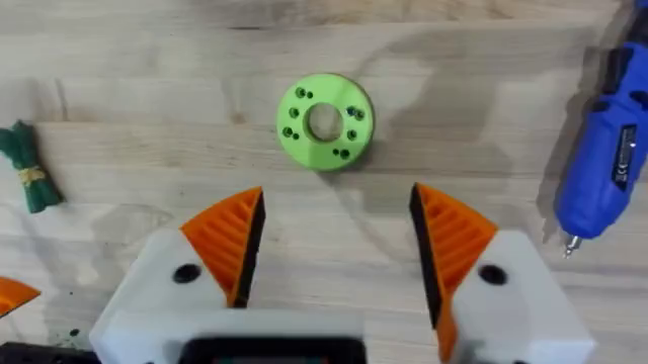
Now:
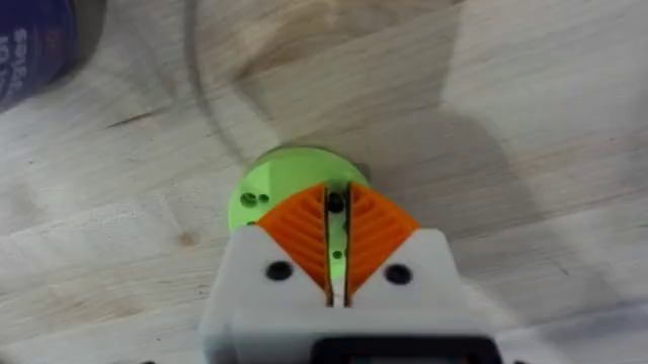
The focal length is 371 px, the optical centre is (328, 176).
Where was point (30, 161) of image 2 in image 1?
[171, 34]
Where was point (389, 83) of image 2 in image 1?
[401, 54]
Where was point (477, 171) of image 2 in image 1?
[437, 128]
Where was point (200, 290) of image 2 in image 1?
[230, 161]
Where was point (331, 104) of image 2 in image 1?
[364, 56]
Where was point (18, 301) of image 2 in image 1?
[103, 130]
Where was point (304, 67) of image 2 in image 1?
[356, 29]
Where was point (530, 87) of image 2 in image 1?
[479, 83]
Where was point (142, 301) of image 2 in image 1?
[186, 157]
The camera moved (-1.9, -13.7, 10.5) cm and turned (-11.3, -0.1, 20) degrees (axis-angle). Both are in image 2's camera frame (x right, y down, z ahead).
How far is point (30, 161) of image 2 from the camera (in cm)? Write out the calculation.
In image 1: (171, 34)
Lens distortion: small
Corrected for the turn = (171, 34) rotated by (11.3, 0.1, -20) degrees = (103, 15)
Parallax in y = 15 - 161 = -146 px
Pixels from centre = 15 - 176 = -161 px
Depth = (focal length * move down - pixels from centre * move ahead) / parallax = (371 * (-13.7) - (-161) * 10.5) / (-146) = (-5082.7 - (-1690.5)) / (-146) = -3392.2 / (-146) = 23.2 cm
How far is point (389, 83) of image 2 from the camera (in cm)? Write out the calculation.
In image 1: (401, 54)
Lens distortion: small
Corrected for the turn = (401, 54) rotated by (11.3, 0.1, -20) degrees = (345, -53)
Parallax in y = -53 - 83 = -136 px
Pixels from centre = -53 - 176 = -229 px
Depth = (focal length * move down - pixels from centre * move ahead) / parallax = (371 * (-13.7) - (-229) * 10.5) / (-136) = (-5082.7 - (-2404.5)) / (-136) = -2678.2 / (-136) = 19.7 cm
